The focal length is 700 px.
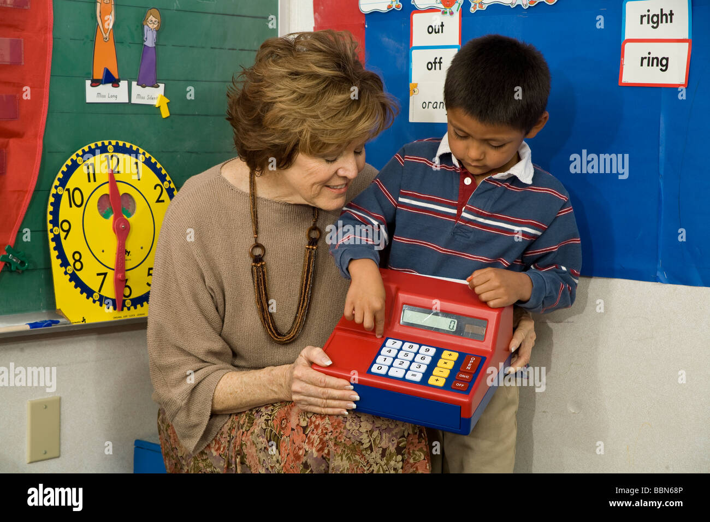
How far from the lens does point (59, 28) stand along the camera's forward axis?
54.2 inches

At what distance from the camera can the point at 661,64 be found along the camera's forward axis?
1.21 meters

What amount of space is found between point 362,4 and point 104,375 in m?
1.02

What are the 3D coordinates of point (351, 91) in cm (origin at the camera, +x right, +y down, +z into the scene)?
(-1, -29, 122)

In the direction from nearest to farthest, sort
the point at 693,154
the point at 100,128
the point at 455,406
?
the point at 455,406, the point at 693,154, the point at 100,128

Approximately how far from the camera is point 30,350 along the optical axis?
1433 millimetres

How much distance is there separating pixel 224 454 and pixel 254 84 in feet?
2.16

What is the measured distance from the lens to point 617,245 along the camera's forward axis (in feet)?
4.27

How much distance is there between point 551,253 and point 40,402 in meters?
1.07

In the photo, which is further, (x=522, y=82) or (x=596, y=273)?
(x=596, y=273)

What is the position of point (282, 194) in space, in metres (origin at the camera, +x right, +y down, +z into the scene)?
(-0.14, -0.13, 1.32)

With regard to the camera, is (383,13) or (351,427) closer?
(351,427)

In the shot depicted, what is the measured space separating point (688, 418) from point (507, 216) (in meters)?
0.50

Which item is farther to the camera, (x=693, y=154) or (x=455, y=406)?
(x=693, y=154)

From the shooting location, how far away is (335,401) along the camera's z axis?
1.07 meters

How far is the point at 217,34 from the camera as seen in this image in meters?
1.62

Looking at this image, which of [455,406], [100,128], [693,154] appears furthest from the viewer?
[100,128]

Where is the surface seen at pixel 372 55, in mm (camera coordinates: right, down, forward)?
(40, -467, 1597)

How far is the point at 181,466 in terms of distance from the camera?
135 centimetres

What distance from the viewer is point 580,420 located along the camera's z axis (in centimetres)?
139

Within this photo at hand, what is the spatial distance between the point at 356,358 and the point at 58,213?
723 millimetres

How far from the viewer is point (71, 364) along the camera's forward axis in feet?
4.93

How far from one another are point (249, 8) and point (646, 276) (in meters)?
1.08
